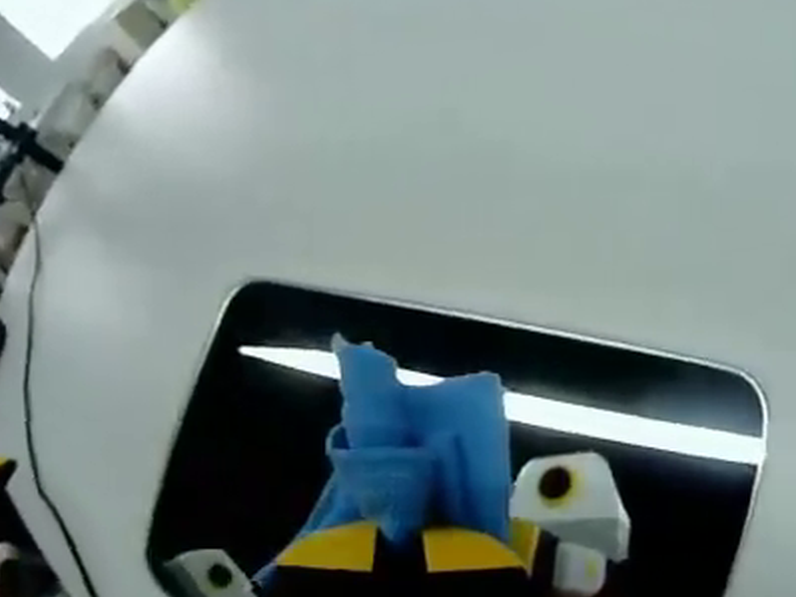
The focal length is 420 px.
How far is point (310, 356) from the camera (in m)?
0.170
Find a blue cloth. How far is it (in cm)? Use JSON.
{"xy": [417, 454], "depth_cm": 10.4}
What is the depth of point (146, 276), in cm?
25.3
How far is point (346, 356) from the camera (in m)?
0.119
